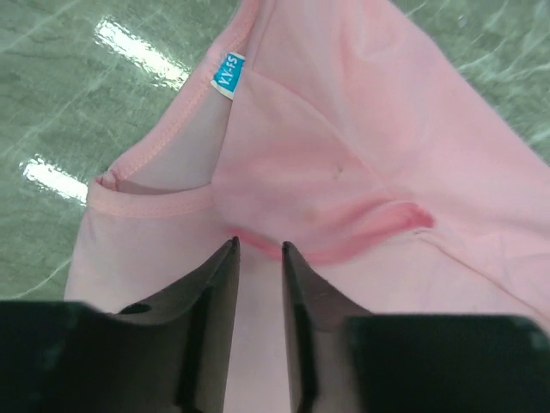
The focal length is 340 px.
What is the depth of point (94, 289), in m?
0.205
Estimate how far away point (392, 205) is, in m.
0.242
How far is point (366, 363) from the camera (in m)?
0.031
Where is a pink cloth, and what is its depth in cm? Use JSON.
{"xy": [354, 150], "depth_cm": 22.5}
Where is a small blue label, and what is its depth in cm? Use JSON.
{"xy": [224, 82], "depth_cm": 20.0}
